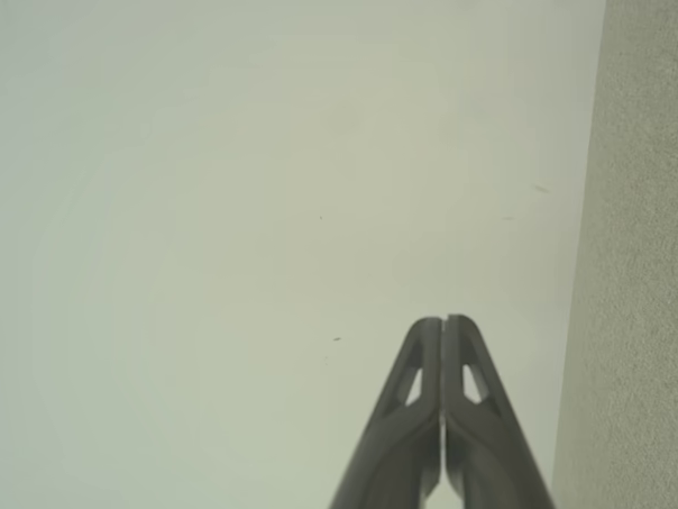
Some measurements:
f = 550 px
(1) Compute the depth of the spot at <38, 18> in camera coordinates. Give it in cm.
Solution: 48.0 cm
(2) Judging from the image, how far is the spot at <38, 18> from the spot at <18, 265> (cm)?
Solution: 19.8 cm
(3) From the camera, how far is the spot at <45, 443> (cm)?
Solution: 58.0 cm
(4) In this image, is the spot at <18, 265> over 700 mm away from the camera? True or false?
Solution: false
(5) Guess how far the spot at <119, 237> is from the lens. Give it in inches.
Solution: 20.5 in
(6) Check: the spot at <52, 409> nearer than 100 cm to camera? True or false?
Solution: true
